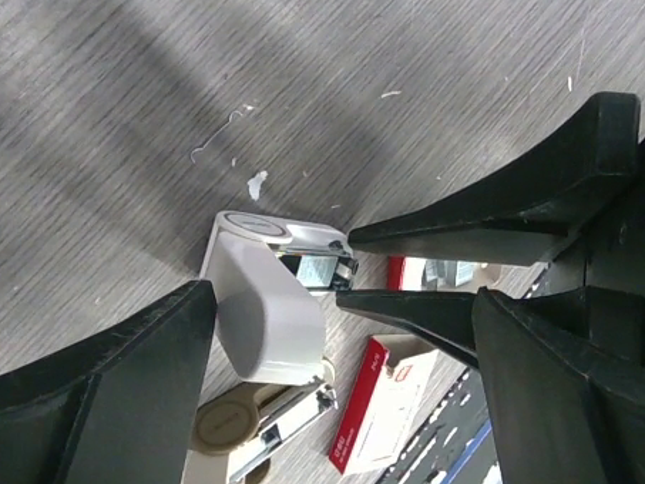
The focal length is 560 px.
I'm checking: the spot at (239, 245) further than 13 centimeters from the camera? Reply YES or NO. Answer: YES.
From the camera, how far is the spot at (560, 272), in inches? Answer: 7.5 inches, roughly.
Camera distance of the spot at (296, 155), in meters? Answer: Somewhere near 0.201 meters.
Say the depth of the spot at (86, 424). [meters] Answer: Depth: 0.079 meters.
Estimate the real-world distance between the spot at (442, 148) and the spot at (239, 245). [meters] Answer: The distance is about 0.118 meters.
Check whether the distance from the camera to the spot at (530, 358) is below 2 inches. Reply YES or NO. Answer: NO.
